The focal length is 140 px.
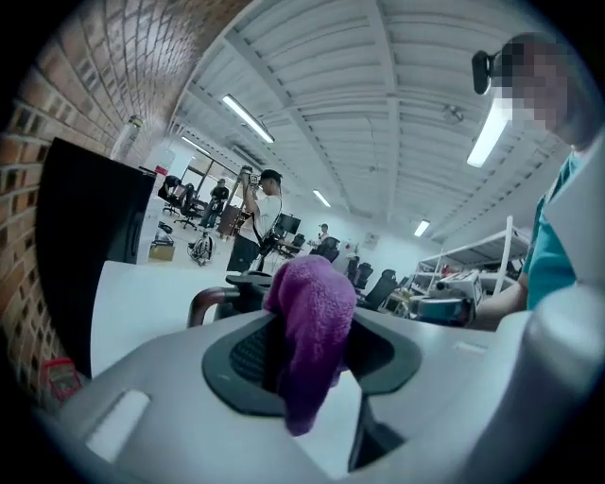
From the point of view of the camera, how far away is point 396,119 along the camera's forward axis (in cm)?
119.0

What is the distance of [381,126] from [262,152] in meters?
2.98

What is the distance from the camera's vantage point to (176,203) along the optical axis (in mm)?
3432

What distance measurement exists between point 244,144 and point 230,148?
1.553 ft

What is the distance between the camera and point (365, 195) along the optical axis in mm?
3896

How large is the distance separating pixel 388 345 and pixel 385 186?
3.68 m

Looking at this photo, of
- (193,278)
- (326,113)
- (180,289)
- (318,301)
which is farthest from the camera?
(326,113)

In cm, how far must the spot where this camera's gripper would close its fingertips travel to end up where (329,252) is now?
197.6

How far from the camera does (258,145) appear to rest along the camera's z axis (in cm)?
317.2

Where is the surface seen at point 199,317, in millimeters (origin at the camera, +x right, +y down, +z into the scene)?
(-146, 108, 157)

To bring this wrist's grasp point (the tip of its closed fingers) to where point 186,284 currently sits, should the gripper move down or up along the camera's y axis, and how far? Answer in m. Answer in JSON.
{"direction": "down", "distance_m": 0.105}

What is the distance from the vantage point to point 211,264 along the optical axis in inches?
85.86

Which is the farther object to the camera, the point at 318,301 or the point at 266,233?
the point at 266,233

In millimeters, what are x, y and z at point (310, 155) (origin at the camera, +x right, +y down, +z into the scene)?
(118, -1975, 3090)

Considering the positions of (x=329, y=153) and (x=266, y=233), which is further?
(x=329, y=153)

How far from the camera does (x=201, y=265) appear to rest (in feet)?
6.30

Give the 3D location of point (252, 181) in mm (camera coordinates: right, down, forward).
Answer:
(-407, -452, 1028)

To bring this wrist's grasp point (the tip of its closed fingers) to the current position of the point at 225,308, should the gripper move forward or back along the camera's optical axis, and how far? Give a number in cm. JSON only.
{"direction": "forward", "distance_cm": 9.3}

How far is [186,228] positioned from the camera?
10.107 feet

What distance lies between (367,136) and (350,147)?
477 mm

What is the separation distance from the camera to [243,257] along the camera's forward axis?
1.17m

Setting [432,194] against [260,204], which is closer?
[260,204]

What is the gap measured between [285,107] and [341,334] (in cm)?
258.0

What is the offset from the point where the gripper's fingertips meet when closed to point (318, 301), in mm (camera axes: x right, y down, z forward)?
(-1, -20, -37)

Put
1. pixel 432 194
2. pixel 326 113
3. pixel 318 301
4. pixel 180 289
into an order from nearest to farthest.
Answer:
1. pixel 318 301
2. pixel 180 289
3. pixel 326 113
4. pixel 432 194

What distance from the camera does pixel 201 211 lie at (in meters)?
3.36

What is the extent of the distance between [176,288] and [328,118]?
103.94 inches
